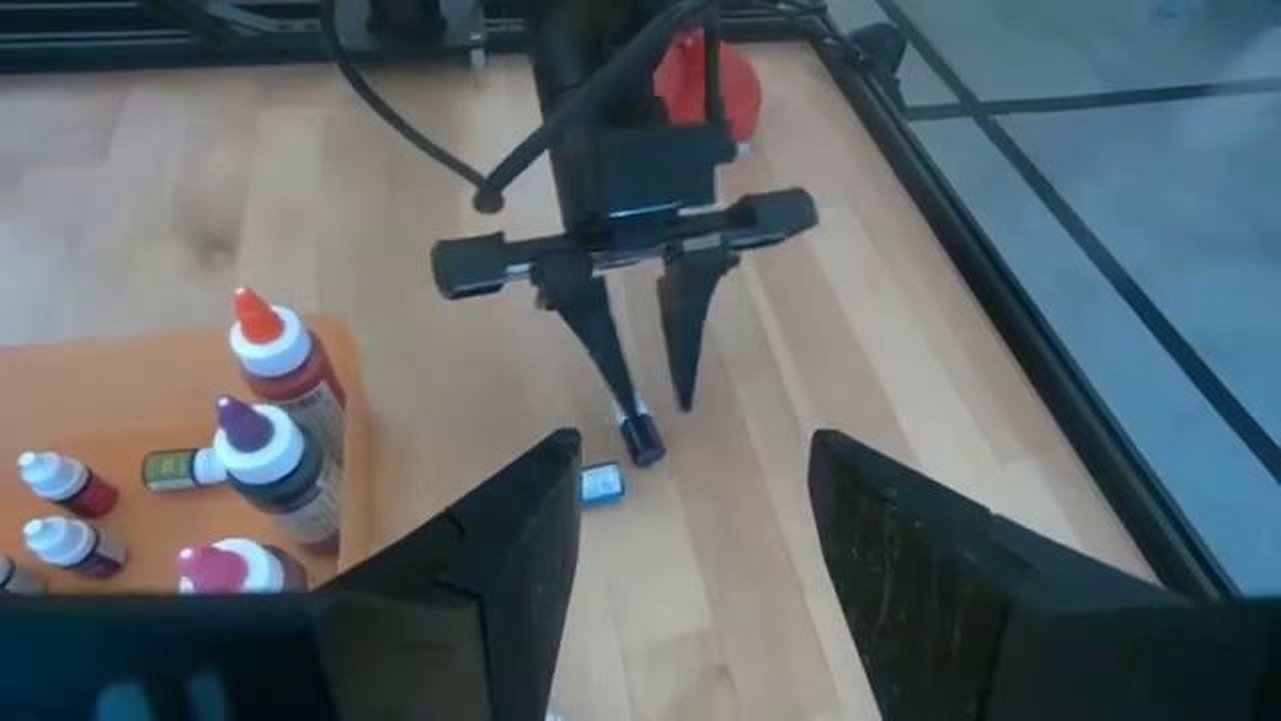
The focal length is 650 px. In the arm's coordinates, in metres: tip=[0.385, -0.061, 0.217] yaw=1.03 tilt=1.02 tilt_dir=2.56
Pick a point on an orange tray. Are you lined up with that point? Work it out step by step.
Orange tray: at (105, 399)
Going straight down, the gripper lands at: (625, 710)
Offset right in the image ≈ -0.260 m
Offset up in the image ≈ 0.124 m
Image right, in the arm's axes = (cos(yaw), sin(yaw)) = (cos(1.03), sin(1.03)) = (0.515, 0.857)
Image up, in the arm's axes = (-sin(yaw), cos(yaw)) = (-0.857, 0.515)
Move = offset right × image right + offset up × image up = -0.260 × (0.515, 0.857) + 0.124 × (-0.857, 0.515) = (-0.240, -0.159) m
Goal = tip + move = (0.385, -0.061) + (-0.240, -0.159) = (0.145, -0.220) m
Distance to move = √((-0.240)² + (-0.159)²) = 0.288 m
Lined up (within 0.02 m)? 0.288 ≥ 0.02, so no
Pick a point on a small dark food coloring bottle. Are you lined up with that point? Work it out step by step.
Small dark food coloring bottle: at (69, 543)
Going straight down, the gripper lands at: (625, 710)
Offset right in the image ≈ -0.238 m
Offset up in the image ≈ 0.051 m
Image right, in the arm's axes = (cos(yaw), sin(yaw)) = (cos(1.03), sin(1.03)) = (0.515, 0.857)
Image up, in the arm's axes = (-sin(yaw), cos(yaw)) = (-0.857, 0.515)
Move = offset right × image right + offset up × image up = -0.238 × (0.515, 0.857) + 0.051 × (-0.857, 0.515) = (-0.166, -0.178) m
Goal = tip + move = (0.385, -0.061) + (-0.166, -0.178) = (0.219, -0.239) m
Distance to move = √((-0.166)² + (-0.178)²) = 0.243 m
Lined up (within 0.02 m)? 0.243 ≥ 0.02, so no
